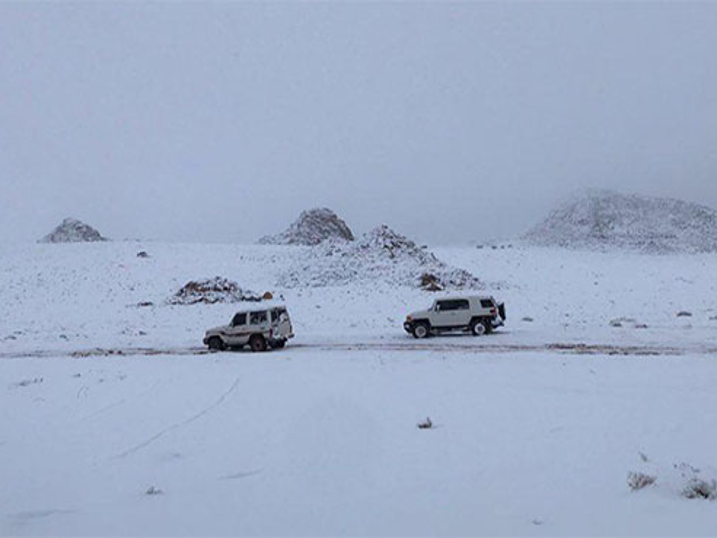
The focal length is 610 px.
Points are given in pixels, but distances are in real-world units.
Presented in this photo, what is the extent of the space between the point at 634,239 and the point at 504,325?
5628 cm

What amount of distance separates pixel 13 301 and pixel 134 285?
8163mm

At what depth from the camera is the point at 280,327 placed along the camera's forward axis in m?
23.0

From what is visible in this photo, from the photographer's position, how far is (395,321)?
3230 centimetres

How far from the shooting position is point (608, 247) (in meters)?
75.1

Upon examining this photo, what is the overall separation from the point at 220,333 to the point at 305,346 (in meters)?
3.14

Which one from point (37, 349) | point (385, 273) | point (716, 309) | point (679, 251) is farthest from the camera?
point (679, 251)

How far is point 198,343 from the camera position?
86.3ft

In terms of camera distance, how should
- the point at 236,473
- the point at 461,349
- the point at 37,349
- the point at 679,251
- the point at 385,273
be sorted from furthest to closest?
the point at 679,251 → the point at 385,273 → the point at 37,349 → the point at 461,349 → the point at 236,473

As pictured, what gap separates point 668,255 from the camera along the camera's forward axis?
65.4 meters

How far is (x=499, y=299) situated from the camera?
40.6 m

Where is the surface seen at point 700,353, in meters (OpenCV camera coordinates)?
(10.13, 2.51, 17.15)

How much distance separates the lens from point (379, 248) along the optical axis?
5296cm

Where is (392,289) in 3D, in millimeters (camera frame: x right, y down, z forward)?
(2492, 1466, 43298)

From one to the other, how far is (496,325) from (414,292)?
16965 mm

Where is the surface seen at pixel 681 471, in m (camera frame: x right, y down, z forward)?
(3.48, 2.19, 6.26)

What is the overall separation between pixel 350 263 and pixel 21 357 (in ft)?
102

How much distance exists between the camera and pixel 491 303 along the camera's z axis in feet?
83.9

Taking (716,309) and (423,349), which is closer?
(423,349)

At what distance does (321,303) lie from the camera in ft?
129

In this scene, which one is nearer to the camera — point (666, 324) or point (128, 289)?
point (666, 324)

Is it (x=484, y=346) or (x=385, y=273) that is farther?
(x=385, y=273)

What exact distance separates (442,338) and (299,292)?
21452mm
